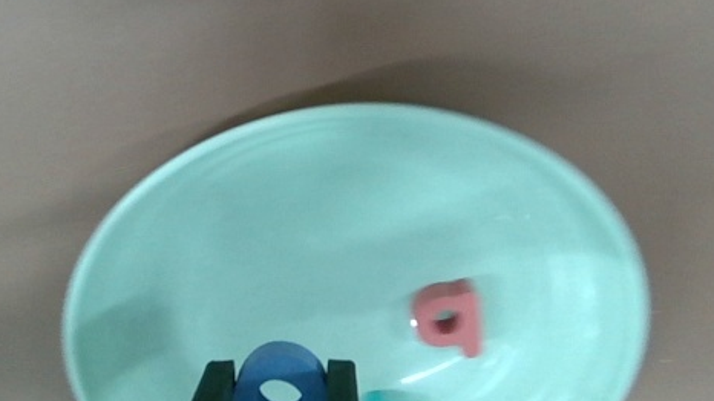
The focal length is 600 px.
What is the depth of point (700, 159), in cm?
19.9
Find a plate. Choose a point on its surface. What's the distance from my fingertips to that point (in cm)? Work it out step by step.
Where the fingertips would meet: pixel (278, 394), depth ≈ 16.4 cm
Plate: pixel (299, 225), depth ≈ 19.6 cm
Ahead = object depth - fingertip depth = 19.6 - 16.4 = 3.2 cm
Right of the fingertips ≈ 0.5 cm
Down from the fingertips ≈ -4.4 cm
Straight-line distance = √(ahead² + right² + down²) = √(3.2² + 0.5² + (-4.4)²) = 5.5 cm
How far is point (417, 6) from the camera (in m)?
0.172
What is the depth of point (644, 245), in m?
0.214
